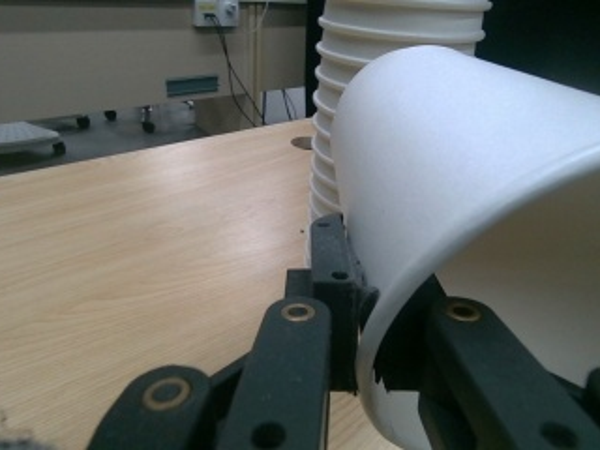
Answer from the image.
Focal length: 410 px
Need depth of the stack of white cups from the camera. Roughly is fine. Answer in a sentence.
The depth is 0.19 m.
